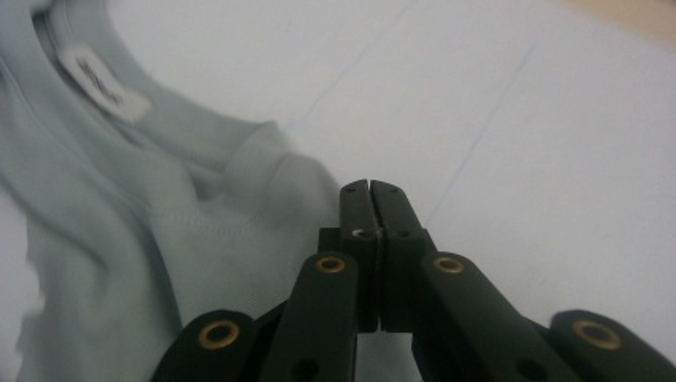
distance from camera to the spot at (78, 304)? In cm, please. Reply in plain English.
Seen from the camera, the spot at (78, 304) lies at a depth of 9.7 centimetres.
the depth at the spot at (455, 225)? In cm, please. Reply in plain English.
From where the picture was taken, the spot at (455, 225) is about 14.0 centimetres away.
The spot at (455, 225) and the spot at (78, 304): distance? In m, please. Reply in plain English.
The direct distance between the spot at (455, 225) and the spot at (78, 304) works out to 0.129 metres.
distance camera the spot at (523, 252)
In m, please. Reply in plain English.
Looking through the camera, the spot at (523, 252) is about 0.136 metres away.
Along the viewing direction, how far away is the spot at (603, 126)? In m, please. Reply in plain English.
The spot at (603, 126) lies at roughly 0.167 metres from the camera.
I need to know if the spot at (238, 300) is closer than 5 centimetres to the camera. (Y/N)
N
